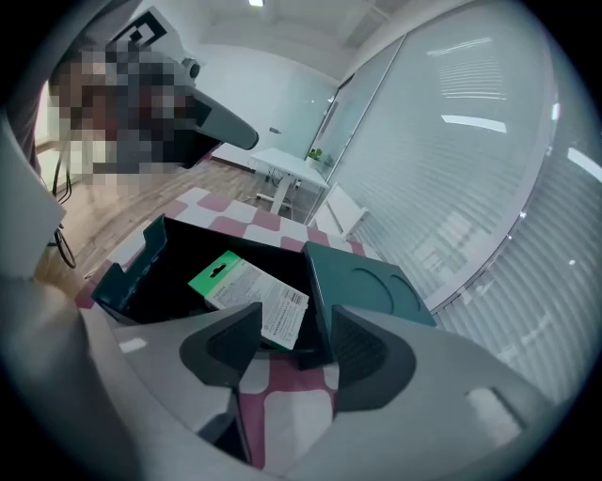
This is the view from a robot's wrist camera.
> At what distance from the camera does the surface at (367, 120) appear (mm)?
Depth: 754 mm.
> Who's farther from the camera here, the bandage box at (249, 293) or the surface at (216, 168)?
That would be the surface at (216, 168).
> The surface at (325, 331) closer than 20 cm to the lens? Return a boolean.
true
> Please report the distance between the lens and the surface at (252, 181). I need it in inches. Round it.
Its depth is about 99 in.
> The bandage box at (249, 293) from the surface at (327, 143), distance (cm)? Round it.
Roughly 179 cm in a straight line.
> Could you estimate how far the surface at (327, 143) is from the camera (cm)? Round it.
The depth is 146 cm.
